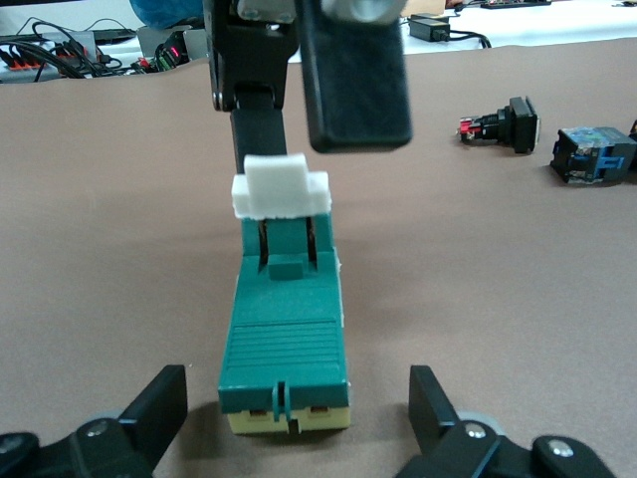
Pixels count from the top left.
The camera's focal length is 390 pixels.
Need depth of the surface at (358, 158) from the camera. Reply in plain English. The camera sees the surface at (358, 158) at a depth of 33 cm.
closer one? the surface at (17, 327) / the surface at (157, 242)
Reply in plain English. Comparing the surface at (17, 327) with the surface at (157, 242), the nearer to the camera is the surface at (17, 327).
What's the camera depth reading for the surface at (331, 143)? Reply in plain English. The z-distance from the camera to the surface at (331, 143) is 10 cm.
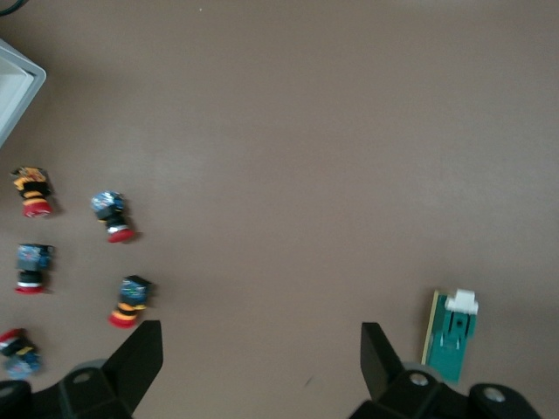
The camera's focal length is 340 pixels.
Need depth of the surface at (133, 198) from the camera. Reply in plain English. The camera sees the surface at (133, 198) at a depth of 54 cm.
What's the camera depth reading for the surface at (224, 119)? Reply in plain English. The z-distance from the camera to the surface at (224, 119) is 53 cm.
